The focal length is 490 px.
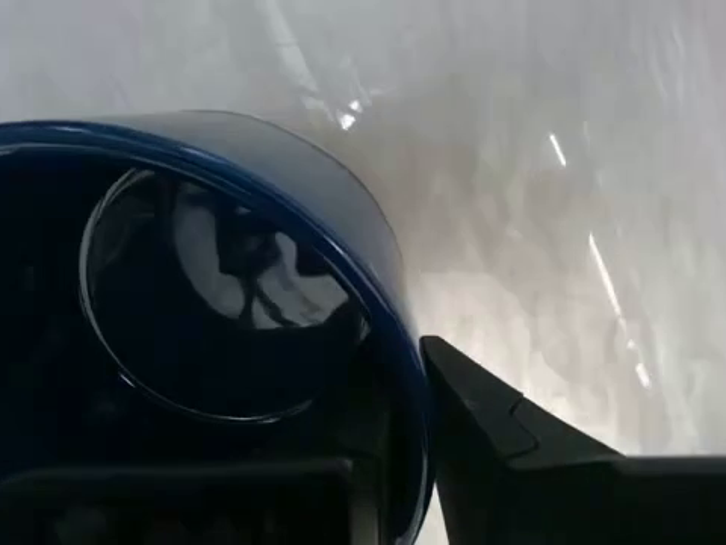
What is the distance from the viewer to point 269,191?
0.221 feet

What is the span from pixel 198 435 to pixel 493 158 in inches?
4.95

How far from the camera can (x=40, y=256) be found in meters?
0.132

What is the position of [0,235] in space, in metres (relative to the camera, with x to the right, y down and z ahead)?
(-0.087, -0.009, 0.118)

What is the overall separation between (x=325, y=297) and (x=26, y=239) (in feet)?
0.267

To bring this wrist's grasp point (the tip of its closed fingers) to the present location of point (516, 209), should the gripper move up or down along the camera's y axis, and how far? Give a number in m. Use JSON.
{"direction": "up", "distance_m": 0.039}

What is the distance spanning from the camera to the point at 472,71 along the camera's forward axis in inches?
5.86

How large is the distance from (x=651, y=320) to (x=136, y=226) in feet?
0.557

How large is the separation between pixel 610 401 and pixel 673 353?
0.028 metres

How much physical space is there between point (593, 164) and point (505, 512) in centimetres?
12.5

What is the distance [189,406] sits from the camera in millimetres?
155

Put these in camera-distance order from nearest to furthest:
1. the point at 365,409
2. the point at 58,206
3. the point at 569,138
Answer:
1. the point at 365,409
2. the point at 58,206
3. the point at 569,138

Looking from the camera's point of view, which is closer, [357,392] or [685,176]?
[357,392]

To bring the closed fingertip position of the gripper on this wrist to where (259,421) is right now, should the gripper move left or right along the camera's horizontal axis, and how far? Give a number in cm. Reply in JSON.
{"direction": "left", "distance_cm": 4.5}

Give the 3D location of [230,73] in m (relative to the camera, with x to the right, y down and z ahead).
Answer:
(-0.043, -0.064, 0.158)

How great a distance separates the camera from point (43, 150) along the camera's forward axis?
0.229 feet

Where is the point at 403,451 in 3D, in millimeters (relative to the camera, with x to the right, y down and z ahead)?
(7, 30, 83)

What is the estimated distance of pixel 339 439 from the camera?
0.062 m

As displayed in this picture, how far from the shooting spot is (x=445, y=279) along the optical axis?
0.169 m

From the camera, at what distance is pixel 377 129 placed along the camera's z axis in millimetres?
157

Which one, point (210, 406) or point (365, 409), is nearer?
point (365, 409)

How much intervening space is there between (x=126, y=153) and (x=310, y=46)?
0.103 m

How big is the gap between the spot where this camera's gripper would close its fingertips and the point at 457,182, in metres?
0.071

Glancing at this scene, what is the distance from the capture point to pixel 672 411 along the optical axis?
175mm

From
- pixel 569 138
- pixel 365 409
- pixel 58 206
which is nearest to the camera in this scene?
pixel 365 409

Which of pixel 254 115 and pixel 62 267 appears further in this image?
pixel 254 115

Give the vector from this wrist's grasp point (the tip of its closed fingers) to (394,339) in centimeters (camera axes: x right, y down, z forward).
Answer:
(-0.7, -0.8, -3.4)
